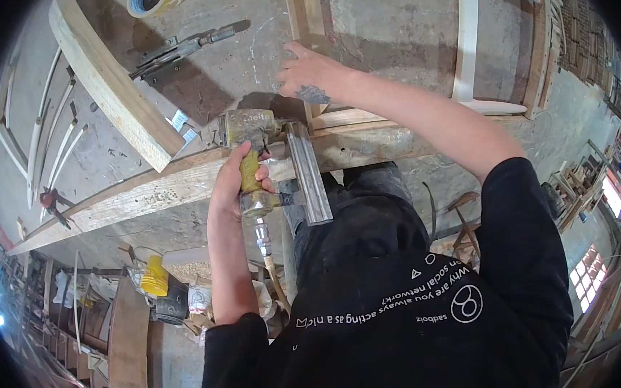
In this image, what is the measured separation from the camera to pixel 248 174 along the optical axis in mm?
348

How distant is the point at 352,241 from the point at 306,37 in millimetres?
362

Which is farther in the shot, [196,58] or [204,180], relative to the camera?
[204,180]

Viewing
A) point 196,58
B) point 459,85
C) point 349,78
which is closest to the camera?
point 349,78

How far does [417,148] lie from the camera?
47.9 centimetres

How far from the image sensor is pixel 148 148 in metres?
0.297

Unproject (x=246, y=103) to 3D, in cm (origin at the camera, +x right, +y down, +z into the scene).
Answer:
(-12.7, -18.1, 40.2)

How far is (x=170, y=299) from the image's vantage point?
2.037 m

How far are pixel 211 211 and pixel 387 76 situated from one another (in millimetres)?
424

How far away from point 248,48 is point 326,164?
28.7 cm

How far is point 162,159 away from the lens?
315 mm

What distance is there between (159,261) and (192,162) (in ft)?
7.211

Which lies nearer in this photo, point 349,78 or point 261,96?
point 349,78

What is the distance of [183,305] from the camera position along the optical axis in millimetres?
2113

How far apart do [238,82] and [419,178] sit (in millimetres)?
1672

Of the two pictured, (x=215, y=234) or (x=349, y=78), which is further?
(x=215, y=234)

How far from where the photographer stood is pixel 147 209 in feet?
1.559

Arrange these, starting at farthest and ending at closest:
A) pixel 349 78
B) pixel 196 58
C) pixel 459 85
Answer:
pixel 459 85
pixel 196 58
pixel 349 78

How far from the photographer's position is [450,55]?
355 mm

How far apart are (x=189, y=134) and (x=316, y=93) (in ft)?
0.963

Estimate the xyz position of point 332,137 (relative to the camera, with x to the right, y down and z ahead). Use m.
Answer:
(0.042, -0.112, 0.430)

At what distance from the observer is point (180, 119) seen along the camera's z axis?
0.388 m

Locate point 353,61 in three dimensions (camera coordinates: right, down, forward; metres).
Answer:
(0.081, -0.259, 0.370)
